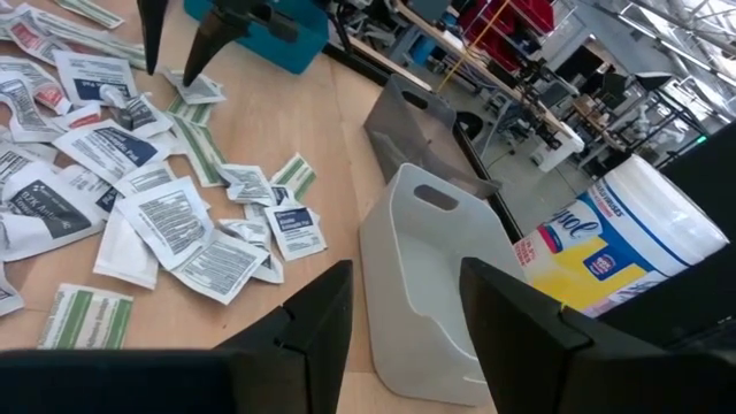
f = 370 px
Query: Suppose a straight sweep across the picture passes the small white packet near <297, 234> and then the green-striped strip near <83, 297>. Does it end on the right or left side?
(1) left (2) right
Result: (1) left
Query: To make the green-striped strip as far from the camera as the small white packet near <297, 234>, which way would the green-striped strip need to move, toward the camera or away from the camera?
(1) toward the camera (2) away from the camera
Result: (2) away from the camera
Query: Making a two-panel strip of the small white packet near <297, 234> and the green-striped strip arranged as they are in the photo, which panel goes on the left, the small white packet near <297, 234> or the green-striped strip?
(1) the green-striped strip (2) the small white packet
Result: (1) the green-striped strip
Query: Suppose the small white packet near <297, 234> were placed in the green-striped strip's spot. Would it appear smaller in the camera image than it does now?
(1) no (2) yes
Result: (1) no
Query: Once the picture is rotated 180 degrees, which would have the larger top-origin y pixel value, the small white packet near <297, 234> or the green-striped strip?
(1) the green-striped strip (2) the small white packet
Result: (2) the small white packet
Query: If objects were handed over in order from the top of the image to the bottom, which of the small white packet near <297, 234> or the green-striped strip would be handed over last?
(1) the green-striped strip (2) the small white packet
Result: (1) the green-striped strip
